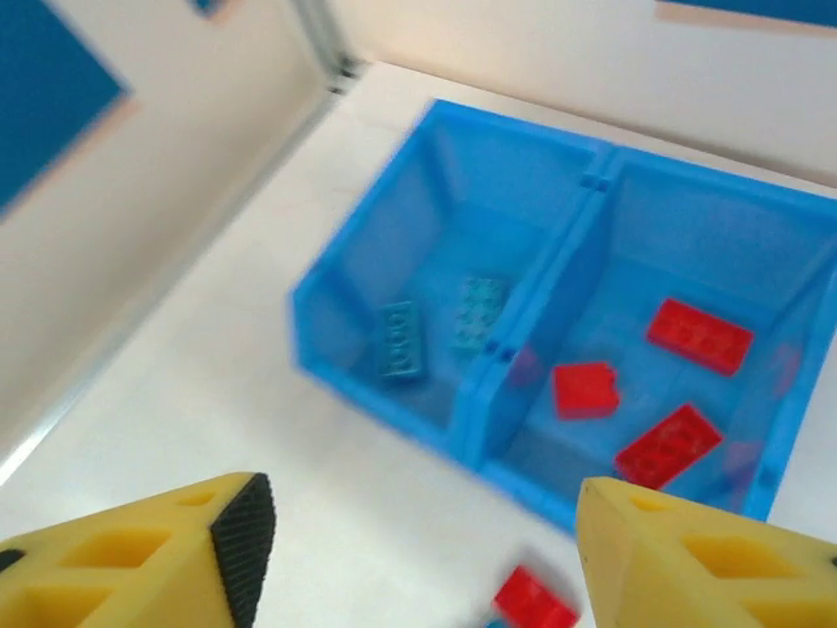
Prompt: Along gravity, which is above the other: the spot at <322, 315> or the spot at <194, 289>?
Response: spot at <322, 315>

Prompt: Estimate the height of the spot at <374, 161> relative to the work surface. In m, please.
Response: 0.000

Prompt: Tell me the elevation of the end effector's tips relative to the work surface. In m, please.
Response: 0.303

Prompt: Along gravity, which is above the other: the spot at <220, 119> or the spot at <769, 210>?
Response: spot at <769, 210>

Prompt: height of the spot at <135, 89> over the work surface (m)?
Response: 0.126

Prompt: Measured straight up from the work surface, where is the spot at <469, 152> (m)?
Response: 0.075

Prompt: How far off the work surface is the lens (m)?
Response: 0.399

